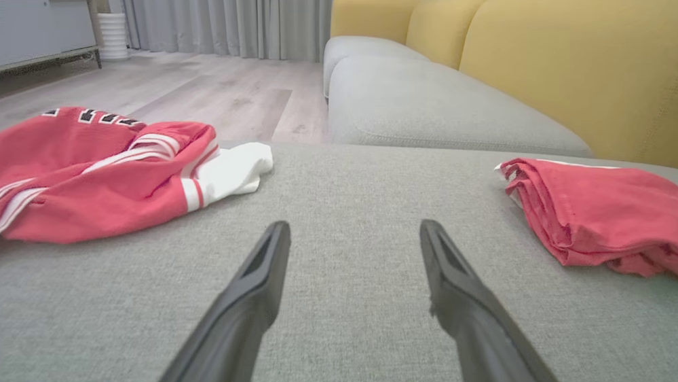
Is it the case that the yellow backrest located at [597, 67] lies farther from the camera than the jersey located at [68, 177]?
yes
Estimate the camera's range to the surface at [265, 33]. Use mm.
Approximately 3495 mm.
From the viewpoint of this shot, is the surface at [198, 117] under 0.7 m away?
no
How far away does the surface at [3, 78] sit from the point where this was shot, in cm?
Maybe 213.1 cm.
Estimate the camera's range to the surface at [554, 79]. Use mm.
Maybe 906 mm.
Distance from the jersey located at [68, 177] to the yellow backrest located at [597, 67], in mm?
The distance is about 1004 mm.
